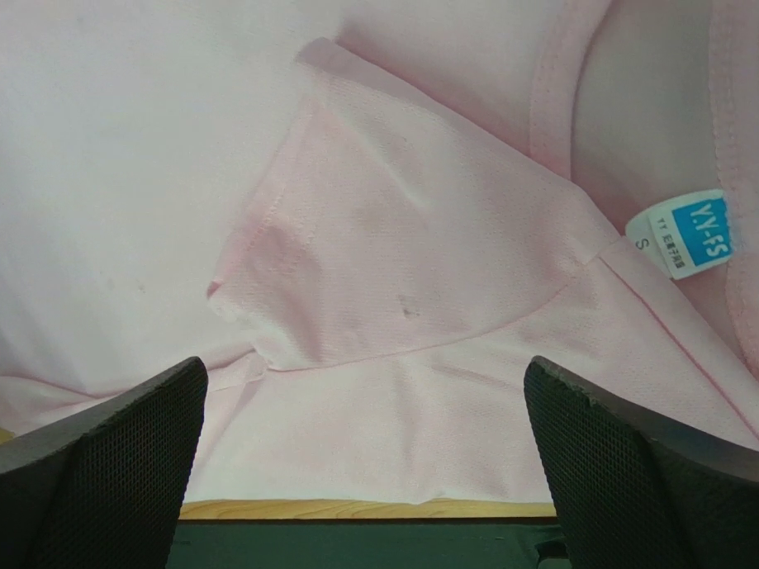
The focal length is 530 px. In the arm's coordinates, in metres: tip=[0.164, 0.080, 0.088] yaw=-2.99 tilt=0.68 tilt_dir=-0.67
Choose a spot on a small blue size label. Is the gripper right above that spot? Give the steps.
Small blue size label: pixel (694, 232)
Going straight down, the gripper lands at: (466, 269)
Error right in the image ≈ 0.075 m
Error up in the image ≈ 0.026 m
Image right, in the arm's axes = (cos(yaw), sin(yaw)) = (cos(-2.99), sin(-2.99)) = (-0.989, -0.151)
Image up, in the arm's axes = (-sin(yaw), cos(yaw)) = (0.151, -0.989)
Move = error right · image right + error up · image up = 0.075 · (-0.989, -0.151) + 0.026 · (0.151, -0.989) = (-0.070, -0.037) m
New position = tip + move = (0.164, 0.080) + (-0.070, -0.037) = (0.094, 0.043) m
Distance to move = √((-0.070)² + (-0.037)²) = 0.079 m
Lined up (within 0.02 m)? 0.079 ≥ 0.02, so no
